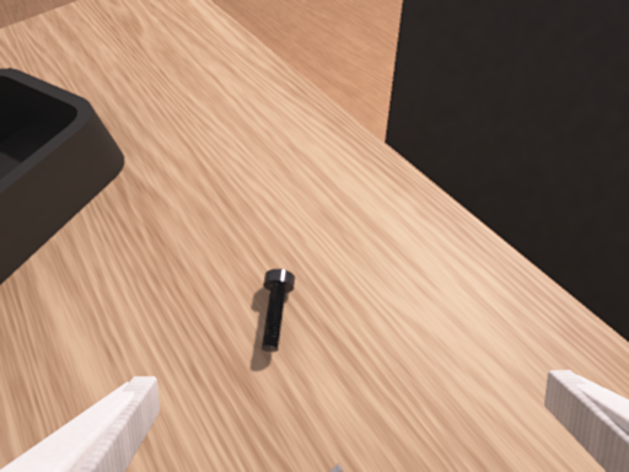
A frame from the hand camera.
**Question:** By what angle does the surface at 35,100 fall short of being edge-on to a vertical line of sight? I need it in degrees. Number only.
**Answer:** 0

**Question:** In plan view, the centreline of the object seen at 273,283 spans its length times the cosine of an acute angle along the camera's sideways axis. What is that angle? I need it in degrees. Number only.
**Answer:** 85

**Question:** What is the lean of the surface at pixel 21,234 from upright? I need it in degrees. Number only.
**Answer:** 0

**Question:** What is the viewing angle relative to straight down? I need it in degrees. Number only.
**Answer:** 33

